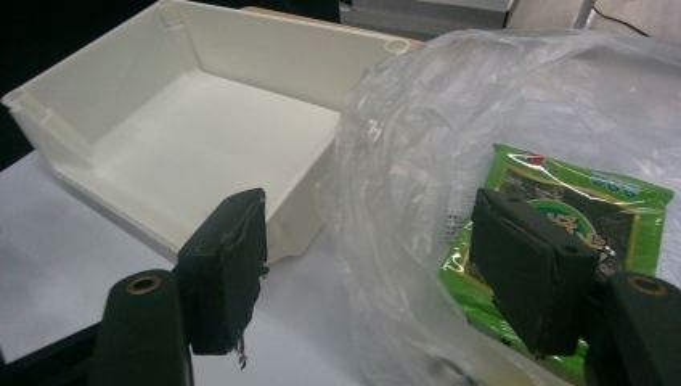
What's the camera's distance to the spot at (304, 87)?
14.0 inches

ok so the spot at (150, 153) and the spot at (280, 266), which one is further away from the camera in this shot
The spot at (150, 153)

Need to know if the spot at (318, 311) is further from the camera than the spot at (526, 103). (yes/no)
No

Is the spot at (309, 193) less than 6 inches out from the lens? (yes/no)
No

